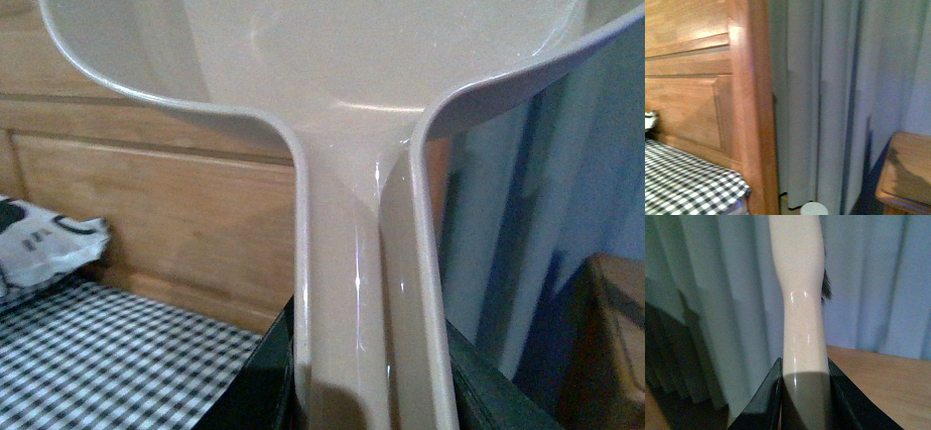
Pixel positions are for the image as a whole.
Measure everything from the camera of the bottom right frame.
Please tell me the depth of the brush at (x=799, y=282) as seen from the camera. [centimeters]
~10.2 centimeters

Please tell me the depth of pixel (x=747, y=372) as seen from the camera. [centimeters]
~71.4 centimeters

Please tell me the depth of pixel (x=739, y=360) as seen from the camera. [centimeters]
~73.6 centimeters

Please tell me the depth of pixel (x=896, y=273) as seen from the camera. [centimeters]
~46.4 centimeters

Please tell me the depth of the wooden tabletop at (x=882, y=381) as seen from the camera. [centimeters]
~46.7 centimeters

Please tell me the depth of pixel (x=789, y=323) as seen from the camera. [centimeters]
~9.3 centimeters

